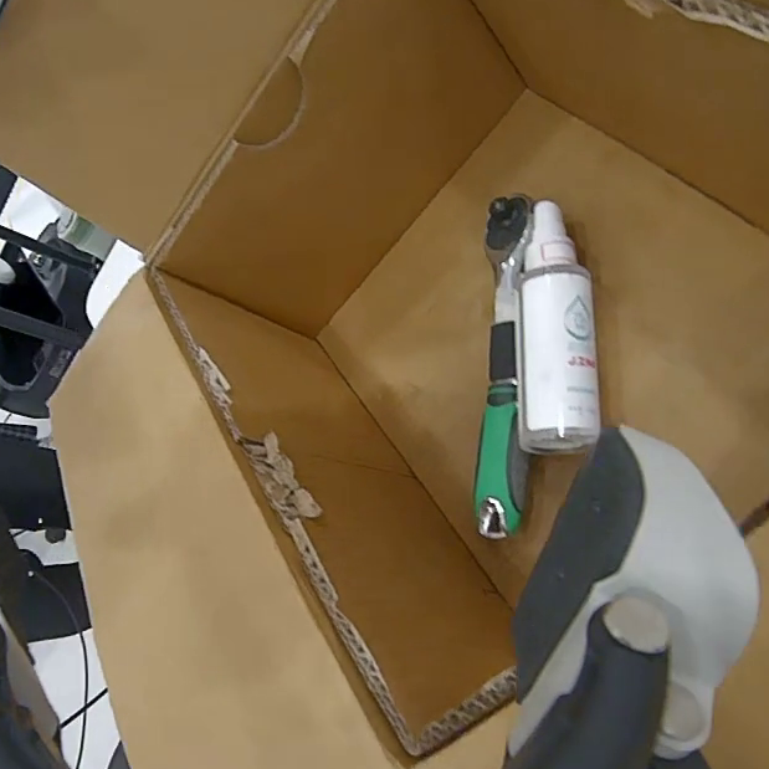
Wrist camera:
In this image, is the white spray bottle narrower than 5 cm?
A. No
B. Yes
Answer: B.
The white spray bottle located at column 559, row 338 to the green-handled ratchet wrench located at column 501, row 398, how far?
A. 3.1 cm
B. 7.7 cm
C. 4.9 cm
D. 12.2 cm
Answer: C.
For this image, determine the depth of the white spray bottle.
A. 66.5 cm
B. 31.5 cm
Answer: B.
